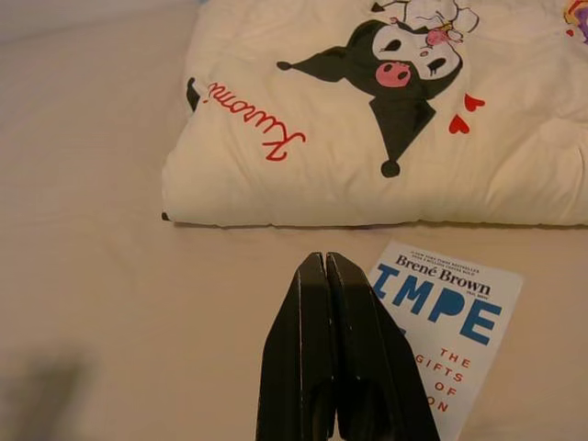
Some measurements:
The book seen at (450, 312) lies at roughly 38.0 cm from the camera.
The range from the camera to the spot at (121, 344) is 40.6 cm.
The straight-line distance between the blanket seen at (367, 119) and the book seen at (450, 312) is 21.7 cm.
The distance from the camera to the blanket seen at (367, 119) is 40.2 cm.
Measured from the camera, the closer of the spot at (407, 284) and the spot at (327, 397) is the spot at (327, 397).
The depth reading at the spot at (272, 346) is 7.4 cm.
